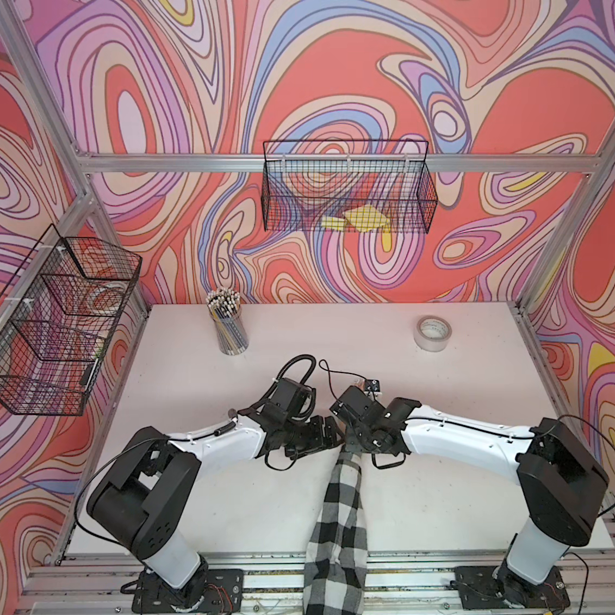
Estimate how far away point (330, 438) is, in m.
0.802
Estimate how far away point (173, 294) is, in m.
1.236
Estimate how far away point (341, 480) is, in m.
0.837
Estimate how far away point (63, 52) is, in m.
0.760
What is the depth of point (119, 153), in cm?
90.2
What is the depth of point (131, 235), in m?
1.070
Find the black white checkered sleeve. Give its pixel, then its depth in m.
(335, 569), 0.729 m
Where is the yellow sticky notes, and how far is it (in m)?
(365, 217), 0.926 m
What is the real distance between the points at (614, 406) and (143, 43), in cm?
123.2
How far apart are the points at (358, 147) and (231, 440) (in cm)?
72.0
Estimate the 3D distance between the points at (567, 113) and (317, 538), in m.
1.023
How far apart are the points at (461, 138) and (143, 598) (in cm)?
115.1
